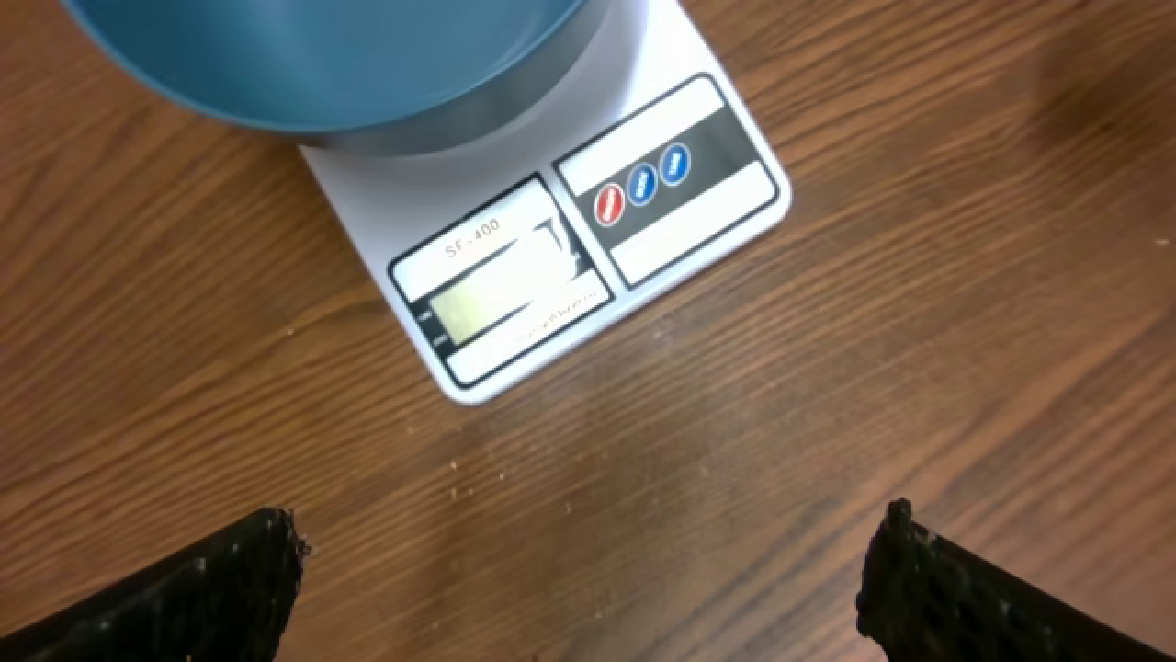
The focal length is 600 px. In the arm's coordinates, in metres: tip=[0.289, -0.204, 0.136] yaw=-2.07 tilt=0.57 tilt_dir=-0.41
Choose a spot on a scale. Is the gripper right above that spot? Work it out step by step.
Scale: at (572, 239)
Where the gripper would land: (607, 459)
Offset right in the picture: about -0.014 m
Offset up in the picture: about 0.081 m
Picture right, in the arm's axes = (cos(yaw), sin(yaw)) = (cos(-2.07), sin(-2.07)) = (-0.479, -0.878)
Picture up, in the arm's axes = (-sin(yaw), cos(yaw)) = (0.878, -0.479)
Move = offset right * picture right + offset up * picture up = -0.014 * (-0.479, -0.878) + 0.081 * (0.878, -0.479) = (0.078, -0.027) m
Target = tip + move = (0.289, -0.204) + (0.078, -0.027) = (0.367, -0.231) m
Distance to move = sqrt(0.078^2 + (-0.027)^2) = 0.083 m
Lined up (within 0.02 m)? 0.083 >= 0.02, so no
